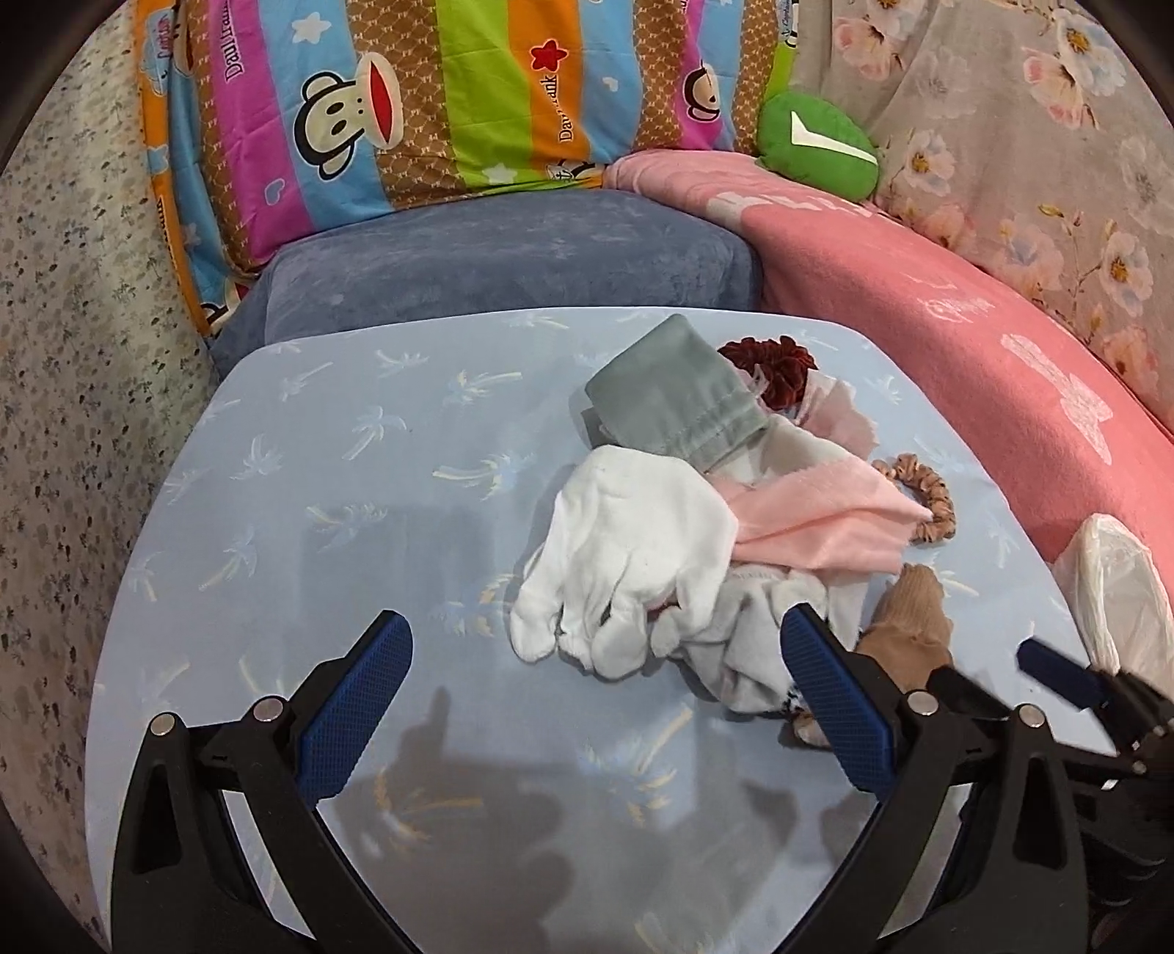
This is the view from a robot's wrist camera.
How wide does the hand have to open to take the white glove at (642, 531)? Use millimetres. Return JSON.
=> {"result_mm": 74}
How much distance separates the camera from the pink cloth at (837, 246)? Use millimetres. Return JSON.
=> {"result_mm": 505}
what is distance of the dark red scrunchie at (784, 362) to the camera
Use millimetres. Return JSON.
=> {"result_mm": 294}
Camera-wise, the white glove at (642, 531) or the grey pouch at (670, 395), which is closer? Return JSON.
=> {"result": "white glove"}
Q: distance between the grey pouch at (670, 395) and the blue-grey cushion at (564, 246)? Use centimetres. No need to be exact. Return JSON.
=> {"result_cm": 41}
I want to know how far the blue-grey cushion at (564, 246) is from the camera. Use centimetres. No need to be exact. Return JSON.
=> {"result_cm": 53}
